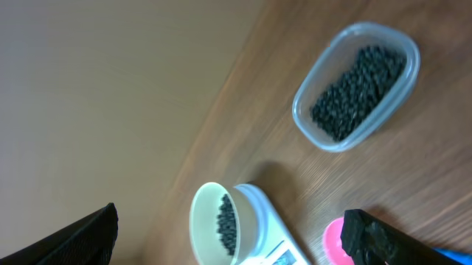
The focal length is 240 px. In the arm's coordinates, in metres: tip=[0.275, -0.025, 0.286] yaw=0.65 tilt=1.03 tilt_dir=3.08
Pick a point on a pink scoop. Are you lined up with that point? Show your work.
Pink scoop: at (333, 243)
Spot straight below the gripper: (435, 189)
Error right in the image ≈ -0.118 m
Error up in the image ≈ -0.082 m
Image right, in the arm's axes = (cos(yaw), sin(yaw)) = (cos(0.65), sin(0.65)) = (0.796, 0.605)
Image up, in the arm's axes = (-sin(yaw), cos(yaw)) = (-0.605, 0.796)
Move = error right × image right + error up × image up = -0.118 × (0.796, 0.605) + (-0.082) × (-0.605, 0.796) = (-0.044, -0.137) m
Target = tip + move = (0.275, -0.025) + (-0.044, -0.137) = (0.231, -0.162) m
Distance to move = √((-0.044)² + (-0.137)²) = 0.144 m
Lined up (within 0.02 m)? 0.144 ≥ 0.02, so no
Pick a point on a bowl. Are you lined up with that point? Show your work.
Bowl: at (366, 33)
Spot straight below the gripper: (435, 189)
Error right in the image ≈ -0.035 m
Error up in the image ≈ 0.191 m
Image right, in the arm's axes = (cos(yaw), sin(yaw)) = (cos(0.65), sin(0.65)) = (0.796, 0.605)
Image up, in the arm's axes = (-sin(yaw), cos(yaw)) = (-0.605, 0.796)
Move = error right × image right + error up × image up = -0.035 × (0.796, 0.605) + 0.191 × (-0.605, 0.796) = (-0.143, 0.131) m
Target = tip + move = (0.275, -0.025) + (-0.143, 0.131) = (0.132, 0.106) m
Distance to move = √((-0.143)² + 0.131²) = 0.194 m
Lined up (within 0.02 m)? 0.194 ≥ 0.02, so no
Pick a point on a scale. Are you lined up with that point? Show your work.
Scale: at (276, 251)
Spot straight below the gripper: (435, 189)
Error right in the image ≈ -0.230 m
Error up in the image ≈ -0.121 m
Image right, in the arm's axes = (cos(yaw), sin(yaw)) = (cos(0.65), sin(0.65)) = (0.796, 0.605)
Image up, in the arm's axes = (-sin(yaw), cos(yaw)) = (-0.605, 0.796)
Move = error right × image right + error up × image up = -0.230 × (0.796, 0.605) + (-0.121) × (-0.605, 0.796) = (-0.110, -0.235) m
Target = tip + move = (0.275, -0.025) + (-0.110, -0.235) = (0.165, -0.260) m
Distance to move = √((-0.110)² + (-0.235)²) = 0.259 m
Lined up (within 0.02 m)? 0.259 ≥ 0.02, so no
